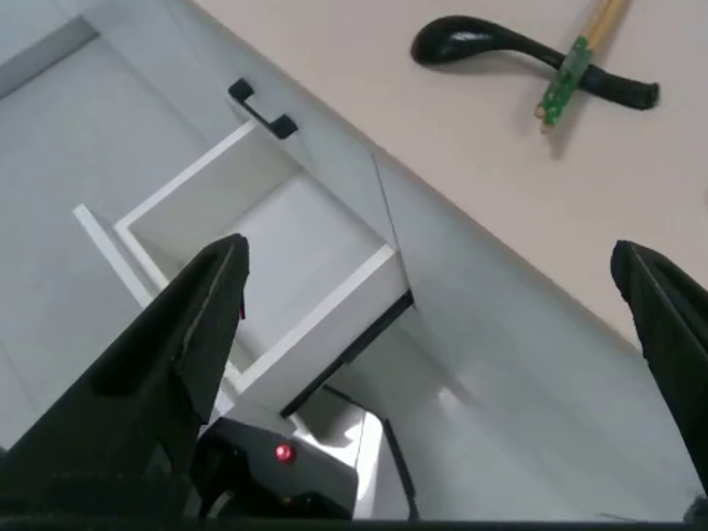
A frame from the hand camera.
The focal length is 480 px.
What's the depth of the spoon at [488, 42] in this frame?
1: 33.5 cm
2: 3.7 cm
3: 16.0 cm
4: 7.7 cm
-> 1
The spot at pixel [5, 291] is how far from the camera?
1: 50.1 cm
2: 83.7 cm
3: 140.0 cm
-> 3
closer to camera: the spot at pixel [50, 149] or the spot at pixel [101, 21]?
1: the spot at pixel [50, 149]
2: the spot at pixel [101, 21]
-> 2
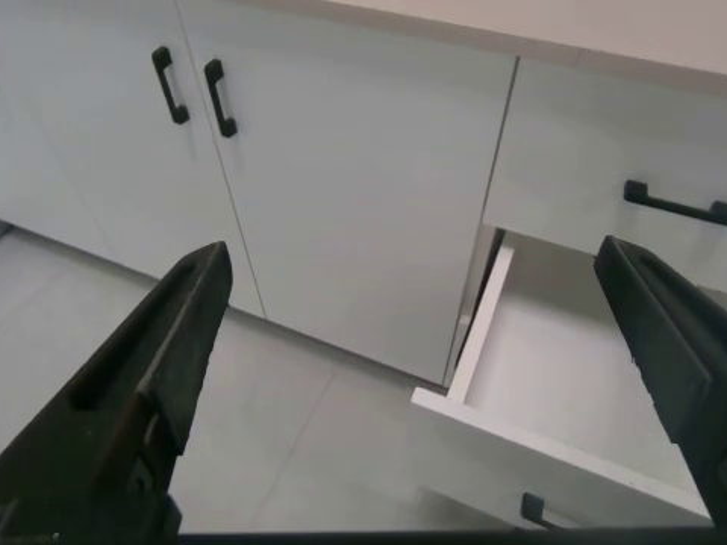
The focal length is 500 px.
What's the depth of the spot at pixel [517, 462] in this frame?
1: 67.5 cm
2: 47.2 cm
-> 2
The open drawer at [562, 377] is how far from the camera?
1: 135.7 cm
2: 33.4 cm
3: 67.3 cm
4: 16.6 cm
-> 3
closer to camera: the spot at pixel [397, 49] or the spot at pixel [264, 520]?
1: the spot at pixel [397, 49]
2: the spot at pixel [264, 520]
-> 1
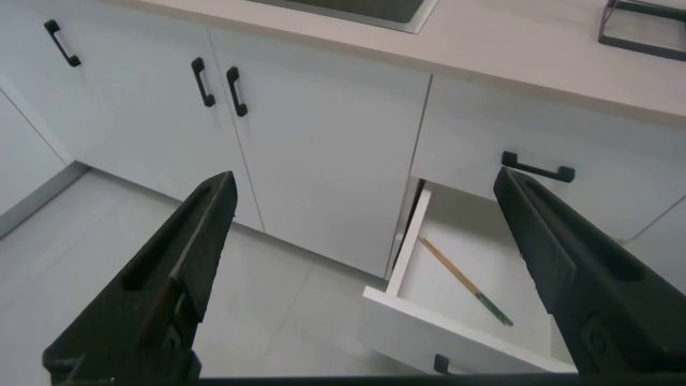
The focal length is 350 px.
What's the depth of the thin chopstick at [466, 281] in this frame?
1: 33.1 cm
2: 71.3 cm
-> 2
The drawer at [405, 252] is how far from the camera?
1: 59.9 cm
2: 88.8 cm
-> 1
closer to camera: the spot at pixel [342, 188] or the spot at pixel [346, 253]?
1: the spot at pixel [342, 188]
2: the spot at pixel [346, 253]
-> 1
